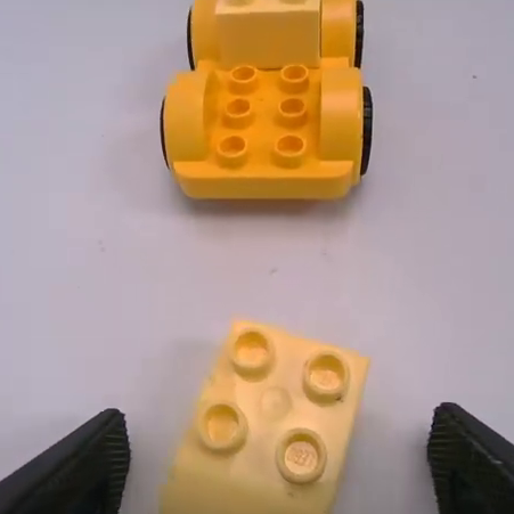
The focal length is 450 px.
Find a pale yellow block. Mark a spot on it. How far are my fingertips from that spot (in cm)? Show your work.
Where the fingertips would meet: at (279, 431), depth: about 9.5 cm
Pale yellow block: at (277, 419), depth: about 8.9 cm
Forward = object depth - fingertip depth = 8.9 - 9.5 = -0.6 cm
Right of the fingertips: about -0.1 cm
Down from the fingertips: about -0.4 cm
Total distance = sqrt(forward^2 + right^2 + down^2) = sqrt((-0.6)^2 + (-0.1)^2 + (-0.4)^2) = 0.7 cm
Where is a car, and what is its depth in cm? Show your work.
Pixel: (268, 179)
Edges: (165, 95), (365, 95)
Apparent size = 365 - 165 = 200 px
Physical size: about 5.6 cm
Depth = focal length * physical size / apparent size = 450 * 5.6 / 200 = 12.6 cm
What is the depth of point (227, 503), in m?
0.084
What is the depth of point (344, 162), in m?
0.123
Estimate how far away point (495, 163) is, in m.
0.148
